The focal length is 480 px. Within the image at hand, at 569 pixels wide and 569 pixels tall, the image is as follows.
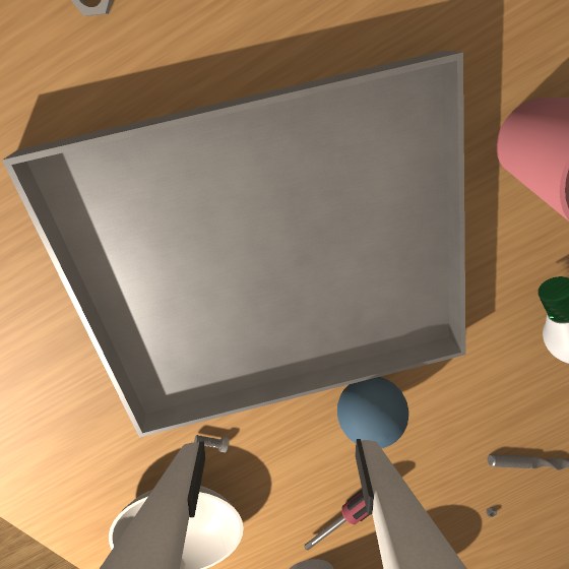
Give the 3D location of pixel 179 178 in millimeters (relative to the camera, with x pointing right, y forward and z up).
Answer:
(-66, 299, 67)

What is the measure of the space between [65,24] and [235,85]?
94 mm

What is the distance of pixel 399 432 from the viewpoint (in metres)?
0.364

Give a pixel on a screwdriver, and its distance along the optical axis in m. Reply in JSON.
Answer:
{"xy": [350, 514], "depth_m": 0.460}

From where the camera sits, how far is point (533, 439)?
1.554ft

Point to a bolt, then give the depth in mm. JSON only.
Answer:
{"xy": [213, 442], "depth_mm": 402}

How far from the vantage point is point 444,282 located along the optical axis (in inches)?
14.40

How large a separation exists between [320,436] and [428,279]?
17.3 centimetres

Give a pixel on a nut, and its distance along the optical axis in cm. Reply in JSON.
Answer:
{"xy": [491, 511], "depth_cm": 51.3}

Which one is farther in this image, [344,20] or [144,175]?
[144,175]

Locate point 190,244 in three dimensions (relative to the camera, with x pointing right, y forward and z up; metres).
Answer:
(-0.063, 0.321, 0.027)

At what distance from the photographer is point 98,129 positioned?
282mm

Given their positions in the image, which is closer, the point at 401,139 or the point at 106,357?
the point at 401,139

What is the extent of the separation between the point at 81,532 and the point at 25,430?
13.3 centimetres

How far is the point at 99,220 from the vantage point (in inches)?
12.00

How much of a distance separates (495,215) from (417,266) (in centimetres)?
6.7

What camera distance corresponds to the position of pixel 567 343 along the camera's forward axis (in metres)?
0.367

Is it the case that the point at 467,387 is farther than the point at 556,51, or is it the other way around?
the point at 467,387

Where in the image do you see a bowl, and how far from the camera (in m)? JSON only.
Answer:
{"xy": [203, 529], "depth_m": 0.457}

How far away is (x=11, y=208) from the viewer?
296 millimetres

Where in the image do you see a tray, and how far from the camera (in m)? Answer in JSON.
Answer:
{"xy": [263, 240], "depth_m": 0.327}

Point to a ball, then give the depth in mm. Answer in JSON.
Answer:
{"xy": [373, 412], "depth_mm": 357}

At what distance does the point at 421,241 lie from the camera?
34.6 centimetres
